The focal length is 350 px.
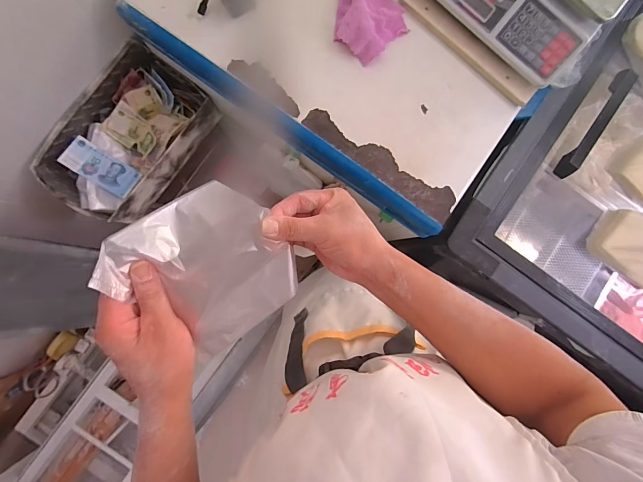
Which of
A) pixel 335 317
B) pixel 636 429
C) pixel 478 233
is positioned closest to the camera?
pixel 636 429

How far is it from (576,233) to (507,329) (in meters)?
0.85

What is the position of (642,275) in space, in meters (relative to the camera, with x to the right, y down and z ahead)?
(0.642, 0.069, 0.651)

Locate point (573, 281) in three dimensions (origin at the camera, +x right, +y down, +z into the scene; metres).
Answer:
(0.807, 0.128, 1.055)

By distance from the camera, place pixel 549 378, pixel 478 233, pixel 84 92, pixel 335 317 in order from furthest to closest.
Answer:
pixel 84 92
pixel 478 233
pixel 335 317
pixel 549 378

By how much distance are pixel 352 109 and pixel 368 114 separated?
0.03 meters

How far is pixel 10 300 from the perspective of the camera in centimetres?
89.3

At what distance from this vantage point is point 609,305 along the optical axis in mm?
1008

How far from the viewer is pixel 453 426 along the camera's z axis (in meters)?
0.23

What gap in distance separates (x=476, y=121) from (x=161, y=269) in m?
0.58

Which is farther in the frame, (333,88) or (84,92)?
(84,92)

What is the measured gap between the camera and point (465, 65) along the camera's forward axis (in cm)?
62.2

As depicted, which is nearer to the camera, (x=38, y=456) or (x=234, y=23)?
(x=234, y=23)

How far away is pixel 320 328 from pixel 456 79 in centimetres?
50.8

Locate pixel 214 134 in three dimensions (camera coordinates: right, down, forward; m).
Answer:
(-0.315, -0.320, 1.064)

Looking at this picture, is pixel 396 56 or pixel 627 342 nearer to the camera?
pixel 396 56

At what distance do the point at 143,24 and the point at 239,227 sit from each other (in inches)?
19.96

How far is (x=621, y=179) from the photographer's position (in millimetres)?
704

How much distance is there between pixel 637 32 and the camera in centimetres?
69.8

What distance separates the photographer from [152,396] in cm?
33.0

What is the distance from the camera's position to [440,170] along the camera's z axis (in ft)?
2.08

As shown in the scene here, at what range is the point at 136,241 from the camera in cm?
33.3

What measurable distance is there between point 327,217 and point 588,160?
880 millimetres
